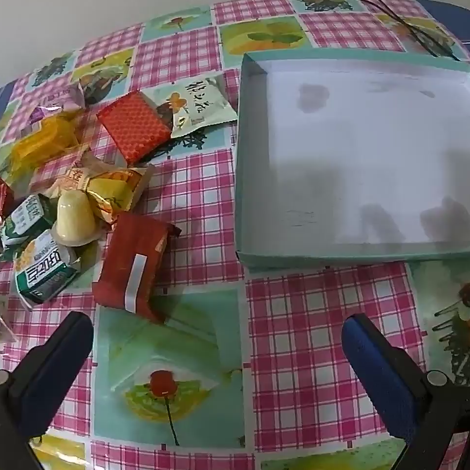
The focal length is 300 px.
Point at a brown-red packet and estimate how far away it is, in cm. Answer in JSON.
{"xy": [139, 239], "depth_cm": 21.5}
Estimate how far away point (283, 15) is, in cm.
35.3
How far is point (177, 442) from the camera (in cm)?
16.3
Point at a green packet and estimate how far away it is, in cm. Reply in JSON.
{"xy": [33, 215], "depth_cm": 26.0}
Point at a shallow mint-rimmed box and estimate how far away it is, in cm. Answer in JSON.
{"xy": [368, 155], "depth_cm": 23.2}
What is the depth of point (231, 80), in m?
0.310
